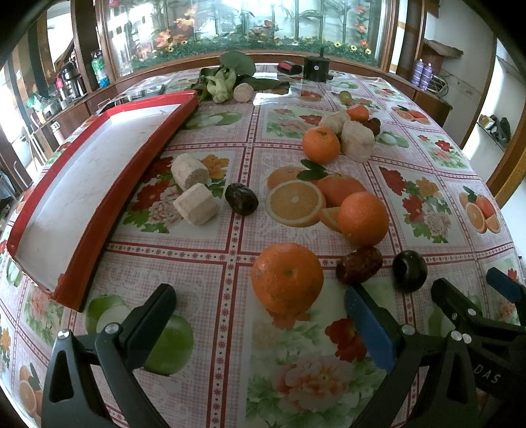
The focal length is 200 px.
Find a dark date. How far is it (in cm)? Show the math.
Location: (242, 203)
Opposite edges: (227, 186), (253, 212)
Size in pixels = √((253 - 227)² + (212 - 186)²) = 37 px
Physical size ≈ 2.6 cm
Distance from the camera = focal length × physical size / size in pixels = 200 × 2.6 / 37 = 14.1 cm
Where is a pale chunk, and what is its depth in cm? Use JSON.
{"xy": [357, 142], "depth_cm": 16.9}
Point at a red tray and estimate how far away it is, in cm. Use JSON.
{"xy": [133, 166], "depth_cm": 14.2}
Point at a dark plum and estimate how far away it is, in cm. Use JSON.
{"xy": [409, 271], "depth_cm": 9.9}
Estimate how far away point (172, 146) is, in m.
0.199
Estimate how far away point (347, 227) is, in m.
0.116
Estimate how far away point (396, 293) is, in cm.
10.9
